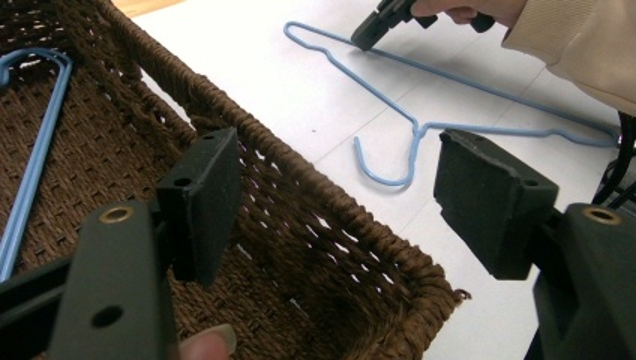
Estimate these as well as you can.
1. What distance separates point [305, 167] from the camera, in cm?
12.7cm
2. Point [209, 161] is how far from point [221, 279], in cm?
14.2cm
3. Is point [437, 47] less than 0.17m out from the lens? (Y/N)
N
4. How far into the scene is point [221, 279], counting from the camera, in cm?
20.7cm
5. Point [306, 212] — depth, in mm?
138mm
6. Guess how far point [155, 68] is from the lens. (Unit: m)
0.180m
